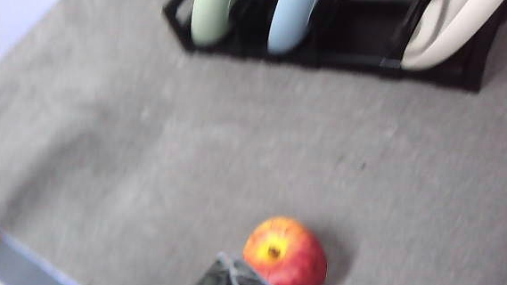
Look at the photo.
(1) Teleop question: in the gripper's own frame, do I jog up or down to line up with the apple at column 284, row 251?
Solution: down
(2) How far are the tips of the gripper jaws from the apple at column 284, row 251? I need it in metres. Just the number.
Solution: 0.205
